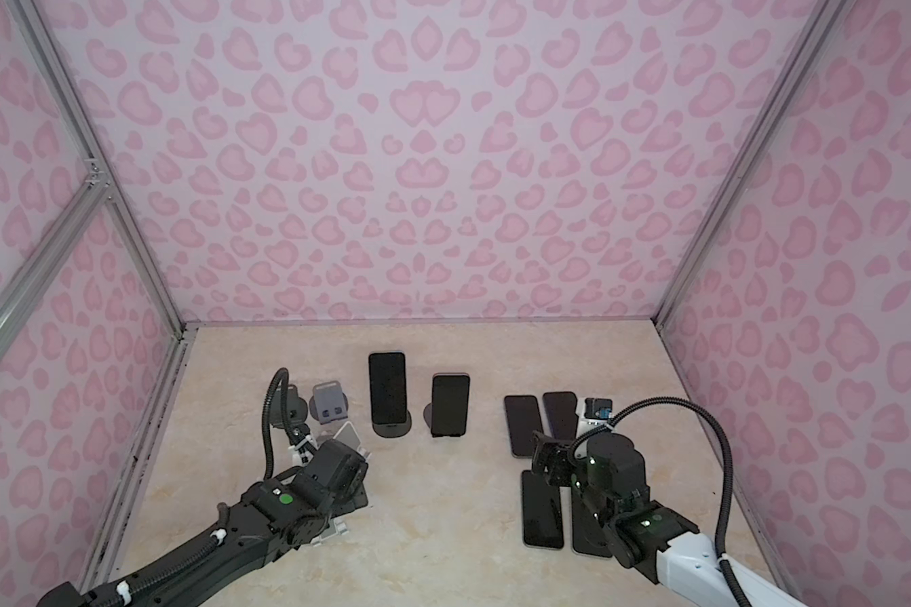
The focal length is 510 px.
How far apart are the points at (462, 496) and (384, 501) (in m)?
0.147
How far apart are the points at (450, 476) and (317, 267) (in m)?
0.541
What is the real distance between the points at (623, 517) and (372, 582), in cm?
42.1
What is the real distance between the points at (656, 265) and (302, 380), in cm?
84.5
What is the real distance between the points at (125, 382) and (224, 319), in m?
0.281
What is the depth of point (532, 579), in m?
0.854
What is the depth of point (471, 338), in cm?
119.9
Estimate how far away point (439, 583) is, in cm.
85.0
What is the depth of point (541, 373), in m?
1.141
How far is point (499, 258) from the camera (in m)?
1.136
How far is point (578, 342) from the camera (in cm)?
120.0
